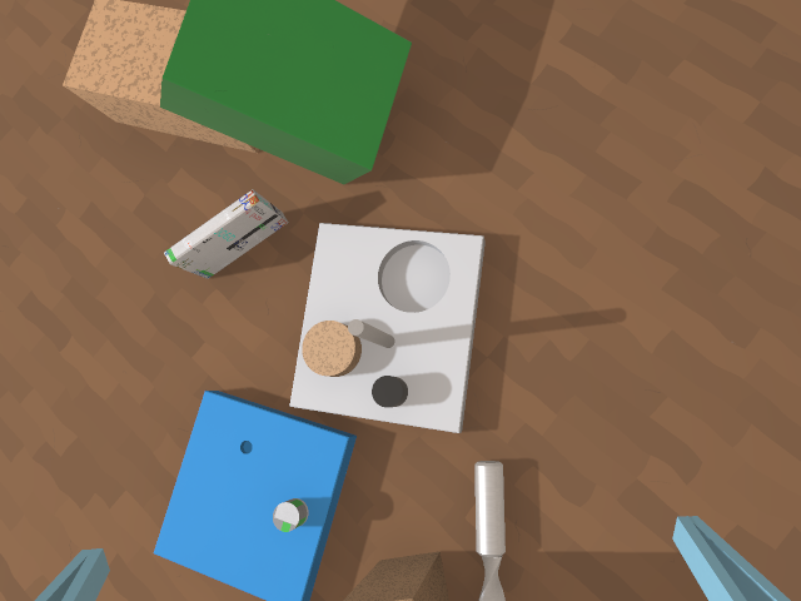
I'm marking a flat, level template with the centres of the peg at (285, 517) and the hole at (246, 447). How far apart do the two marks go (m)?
Approximately 0.040 m.
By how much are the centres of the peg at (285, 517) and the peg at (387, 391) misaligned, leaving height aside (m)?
Approximately 0.073 m.
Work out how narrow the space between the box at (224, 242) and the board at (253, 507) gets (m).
Approximately 0.062 m.
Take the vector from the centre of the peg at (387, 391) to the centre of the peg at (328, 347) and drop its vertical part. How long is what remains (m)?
Approximately 0.036 m.
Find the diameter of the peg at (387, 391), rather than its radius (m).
Approximately 0.014 m.
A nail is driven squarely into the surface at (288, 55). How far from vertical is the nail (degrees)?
Approximately 37°.
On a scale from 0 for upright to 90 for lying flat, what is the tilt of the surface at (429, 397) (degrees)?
Approximately 90°.
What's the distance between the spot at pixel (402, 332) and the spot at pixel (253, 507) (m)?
Approximately 0.111 m.
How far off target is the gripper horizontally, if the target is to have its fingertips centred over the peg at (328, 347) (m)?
Approximately 0.084 m.
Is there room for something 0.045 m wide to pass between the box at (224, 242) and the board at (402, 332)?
No.
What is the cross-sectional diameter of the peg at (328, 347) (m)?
Approximately 0.027 m.
